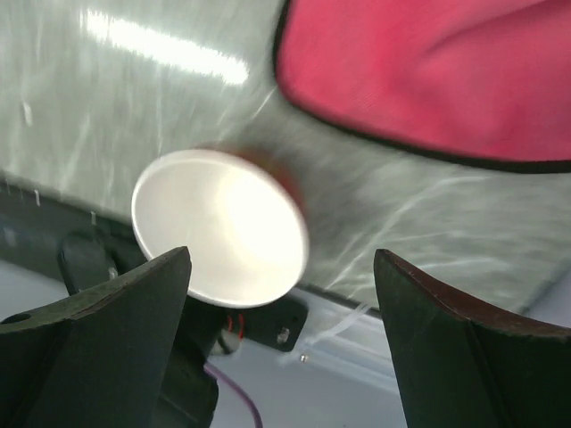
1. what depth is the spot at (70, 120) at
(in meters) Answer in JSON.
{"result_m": 0.274}
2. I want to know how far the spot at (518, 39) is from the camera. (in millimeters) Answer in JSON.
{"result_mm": 171}
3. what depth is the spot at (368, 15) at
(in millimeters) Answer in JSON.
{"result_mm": 181}
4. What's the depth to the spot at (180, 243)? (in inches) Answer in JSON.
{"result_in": 10.0}
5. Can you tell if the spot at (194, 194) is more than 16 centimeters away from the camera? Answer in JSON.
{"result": true}
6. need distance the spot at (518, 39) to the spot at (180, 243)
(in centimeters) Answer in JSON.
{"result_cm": 23.5}
